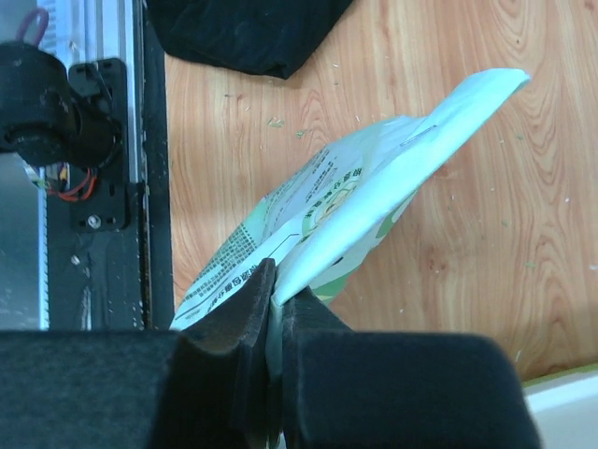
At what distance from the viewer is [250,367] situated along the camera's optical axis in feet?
0.214

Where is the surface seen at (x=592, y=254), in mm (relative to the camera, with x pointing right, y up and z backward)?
(270, -30, -327)

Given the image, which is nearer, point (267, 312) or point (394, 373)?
point (394, 373)

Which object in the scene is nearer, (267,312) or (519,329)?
(267,312)

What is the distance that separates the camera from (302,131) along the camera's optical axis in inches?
15.04

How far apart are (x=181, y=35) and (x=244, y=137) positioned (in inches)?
4.62

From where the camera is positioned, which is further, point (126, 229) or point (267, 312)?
point (126, 229)

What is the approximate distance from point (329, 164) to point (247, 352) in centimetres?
16.0

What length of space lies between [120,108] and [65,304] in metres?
0.232

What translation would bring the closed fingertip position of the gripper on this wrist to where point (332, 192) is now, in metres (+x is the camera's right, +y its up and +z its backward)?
(0.023, 0.033, -0.018)

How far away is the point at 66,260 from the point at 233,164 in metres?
0.224

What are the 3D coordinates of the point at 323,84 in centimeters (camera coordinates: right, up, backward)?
(2.9, 14.5, -38.2)

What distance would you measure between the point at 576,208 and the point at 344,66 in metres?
0.261

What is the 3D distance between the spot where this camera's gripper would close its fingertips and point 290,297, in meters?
0.047

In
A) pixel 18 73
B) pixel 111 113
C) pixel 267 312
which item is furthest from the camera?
pixel 111 113

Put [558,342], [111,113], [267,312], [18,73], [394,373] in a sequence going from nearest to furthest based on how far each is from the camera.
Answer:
[394,373], [267,312], [18,73], [558,342], [111,113]

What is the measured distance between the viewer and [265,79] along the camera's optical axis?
39.3 centimetres

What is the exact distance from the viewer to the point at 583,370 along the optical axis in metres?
0.298

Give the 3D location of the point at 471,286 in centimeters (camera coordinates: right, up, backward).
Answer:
(16.6, -6.1, -34.3)

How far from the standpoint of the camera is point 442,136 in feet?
0.331

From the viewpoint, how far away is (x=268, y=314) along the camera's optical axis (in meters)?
0.098

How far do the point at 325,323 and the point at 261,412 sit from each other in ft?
0.085

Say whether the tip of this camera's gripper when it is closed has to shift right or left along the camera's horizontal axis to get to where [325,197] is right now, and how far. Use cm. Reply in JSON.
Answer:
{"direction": "right", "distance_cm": 2.0}

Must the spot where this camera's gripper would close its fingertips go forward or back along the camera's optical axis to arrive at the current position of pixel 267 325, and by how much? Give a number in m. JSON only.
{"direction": "back", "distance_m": 0.055}

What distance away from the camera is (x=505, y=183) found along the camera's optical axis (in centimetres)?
34.4

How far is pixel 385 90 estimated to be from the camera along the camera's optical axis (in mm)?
370

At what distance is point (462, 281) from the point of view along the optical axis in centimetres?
34.5
